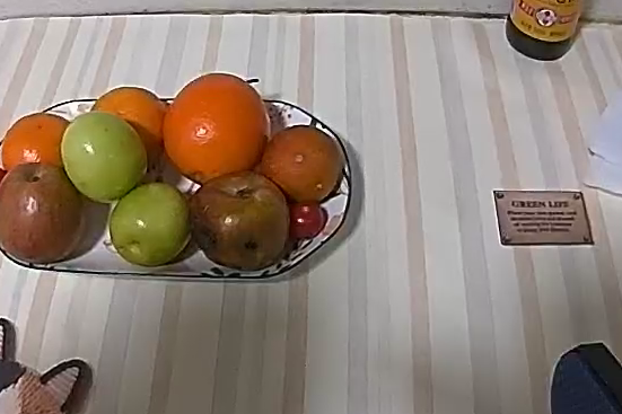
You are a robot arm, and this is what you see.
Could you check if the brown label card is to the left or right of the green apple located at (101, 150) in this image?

Right.

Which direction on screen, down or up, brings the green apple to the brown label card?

Down.

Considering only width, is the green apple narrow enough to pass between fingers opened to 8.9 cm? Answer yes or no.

Yes.

